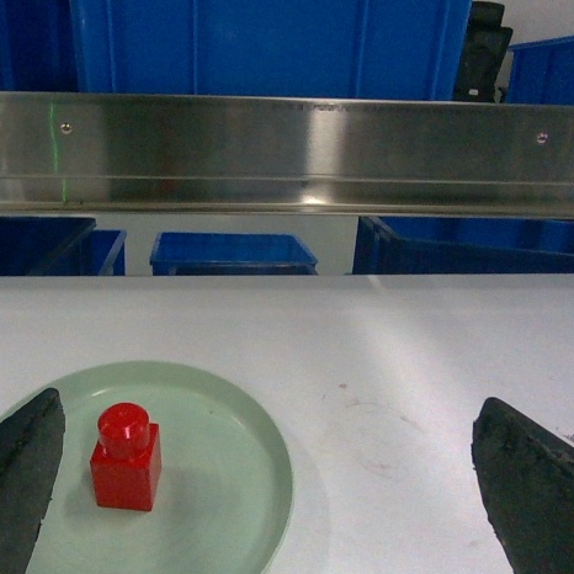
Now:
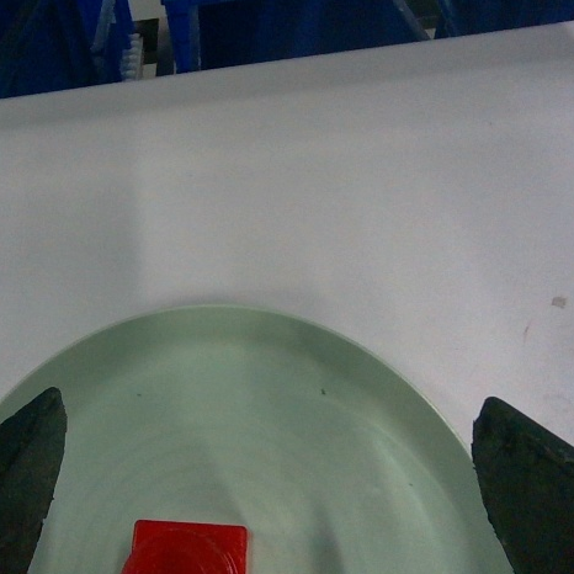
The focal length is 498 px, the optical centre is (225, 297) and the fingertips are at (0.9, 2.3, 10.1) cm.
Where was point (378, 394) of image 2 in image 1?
[242, 412]
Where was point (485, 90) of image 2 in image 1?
[321, 297]
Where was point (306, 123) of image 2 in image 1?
[223, 302]
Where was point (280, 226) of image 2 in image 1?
[200, 342]
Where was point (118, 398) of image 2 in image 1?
[96, 406]
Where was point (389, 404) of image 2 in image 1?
[247, 417]
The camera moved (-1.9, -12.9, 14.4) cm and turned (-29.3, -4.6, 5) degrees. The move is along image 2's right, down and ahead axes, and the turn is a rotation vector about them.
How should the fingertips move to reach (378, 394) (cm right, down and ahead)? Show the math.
In image 1: (242, 412)
Lens distortion: small
Without the rotation = (242, 412) rotated by (29.3, 4.6, -5) degrees = (282, 148)
Disparity in y = 148 - 394 = -246 px
Pixels from centre = 148 - 297 = -149 px
Depth = (focal length × move down - pixels from centre × move ahead) / disparity = (498 × (-12.9) - (-149) × 14.4) / (-246) = (-6424.2 - (-2145.6)) / (-246) = -4278.6 / (-246) = 17.4 cm
Right of the camera = (x - centre x) × depth / focal length = (378 - 225) × 17.4 / 498 = 5.3 cm
Down from the camera = (y - centre y) × depth / focal length = (394 - 297) × 17.4 / 498 = 3.4 cm
Offset = (right, down, depth) - fingertips = (5.3, 3.4, 17.4) - (0.9, 2.3, 10.1) = (4.4, 1.1, 7.3) cm
Between the fingers? no
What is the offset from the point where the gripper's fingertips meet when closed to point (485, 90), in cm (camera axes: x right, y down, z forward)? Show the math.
In image 1: (321, 297)
Lens distortion: small
Without the rotation = (321, 297) rotated by (29.3, 4.6, -5) degrees = (369, 2)
Disparity in x = 369 - 485 = -116 px
Pixels from centre = 369 - 225 = 144 px
Depth = (focal length × move right - pixels from centre × move ahead) / disparity = (498 × (-1.9) - 144 × 14.4) / (-116) = (-946.2 - 2073.6) / (-116) = -3019.8 / (-116) = 26.0 cm
Right of the camera ≈ 13.7 cm
Down from the camera ≈ -10.9 cm
Offset = (right, down, depth) - fingertips = (13.7, -10.9, 26.0) - (0.9, 2.3, 10.1) = (12.8, -13.2, 15.9) cm
Between the fingers? no
